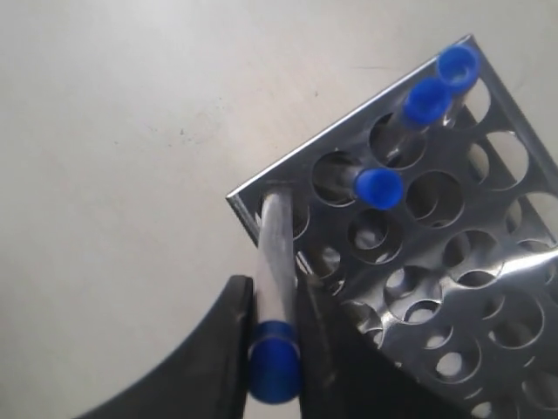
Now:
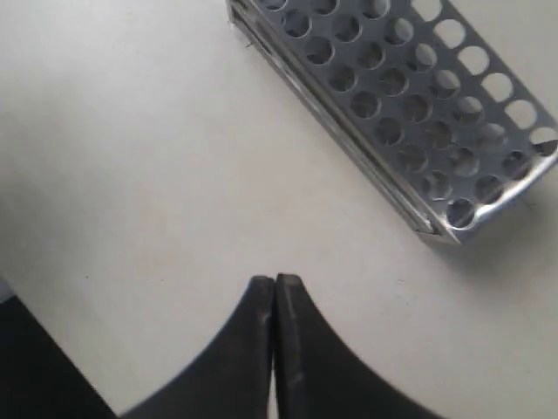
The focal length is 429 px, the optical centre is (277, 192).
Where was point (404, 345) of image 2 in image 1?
out of view
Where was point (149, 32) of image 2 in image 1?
[140, 198]
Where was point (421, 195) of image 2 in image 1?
out of view
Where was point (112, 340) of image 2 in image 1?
out of view
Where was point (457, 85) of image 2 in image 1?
out of view
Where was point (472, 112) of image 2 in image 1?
out of view
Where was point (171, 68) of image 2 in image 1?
[164, 257]
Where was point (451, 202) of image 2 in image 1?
out of view
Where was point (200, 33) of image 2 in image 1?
[214, 210]
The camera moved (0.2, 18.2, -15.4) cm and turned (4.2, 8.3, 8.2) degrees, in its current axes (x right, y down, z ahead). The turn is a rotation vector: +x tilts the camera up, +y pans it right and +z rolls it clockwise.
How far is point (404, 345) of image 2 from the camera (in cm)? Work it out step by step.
In image 1: out of view, so can't triangulate
Estimated depth ≈ 38.5 cm
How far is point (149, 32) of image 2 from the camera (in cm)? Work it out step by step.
In image 1: (140, 198)
Lens distortion: small
Without the rotation = (140, 198) rotated by (-4.2, -8.3, -8.2) degrees = (72, 256)
Disparity in y = 256 − 32 = 224 px
Pixels from centre = 256 − 192 = 64 px
Depth = (focal length × move down − pixels from centre × move ahead) / disparity = (429 × 18.2 − 64 × (-15.4)) / 224 = (7807.8 − (-985.6)) / 224 = 8793.4 / 224 = 39.3 cm
